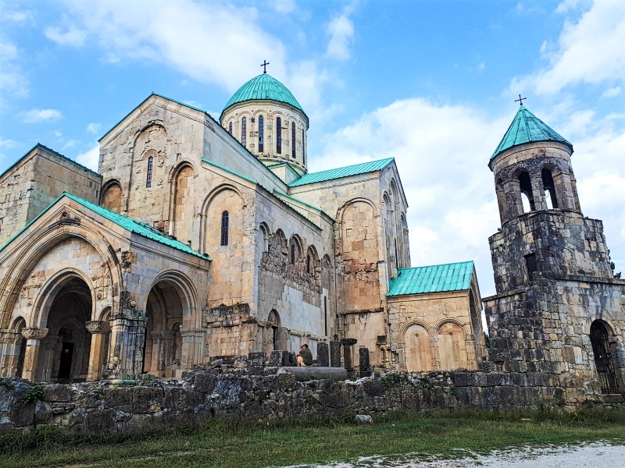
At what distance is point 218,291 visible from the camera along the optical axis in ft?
55.9

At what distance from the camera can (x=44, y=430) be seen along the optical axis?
7078 millimetres

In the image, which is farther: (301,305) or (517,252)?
(301,305)

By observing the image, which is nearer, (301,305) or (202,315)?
(202,315)

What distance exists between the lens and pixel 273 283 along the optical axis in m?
18.2

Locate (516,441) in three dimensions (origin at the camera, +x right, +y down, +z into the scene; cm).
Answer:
(336, 343, 789)

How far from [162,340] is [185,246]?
3384 millimetres

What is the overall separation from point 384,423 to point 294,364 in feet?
15.8

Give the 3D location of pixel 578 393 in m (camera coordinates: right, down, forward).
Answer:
(7.19, 4.32, 12.95)

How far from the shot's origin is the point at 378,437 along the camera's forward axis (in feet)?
26.1

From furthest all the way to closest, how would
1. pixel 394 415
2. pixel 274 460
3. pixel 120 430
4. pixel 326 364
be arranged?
pixel 326 364
pixel 394 415
pixel 120 430
pixel 274 460

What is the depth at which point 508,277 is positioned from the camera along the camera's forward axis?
1586 centimetres

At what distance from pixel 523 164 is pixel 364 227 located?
9.24 metres

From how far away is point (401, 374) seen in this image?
1121 cm

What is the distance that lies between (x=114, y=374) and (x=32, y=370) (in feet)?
12.1

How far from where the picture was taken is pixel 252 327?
53.0ft

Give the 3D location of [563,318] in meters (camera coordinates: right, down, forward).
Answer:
(7.12, 2.40, 13.59)

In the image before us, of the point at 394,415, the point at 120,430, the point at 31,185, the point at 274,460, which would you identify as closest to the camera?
the point at 274,460

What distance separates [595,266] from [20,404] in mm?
15138

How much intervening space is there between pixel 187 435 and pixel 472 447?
14.9 ft

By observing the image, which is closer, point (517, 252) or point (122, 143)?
point (517, 252)

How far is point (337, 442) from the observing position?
743cm

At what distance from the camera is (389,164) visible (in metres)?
26.6
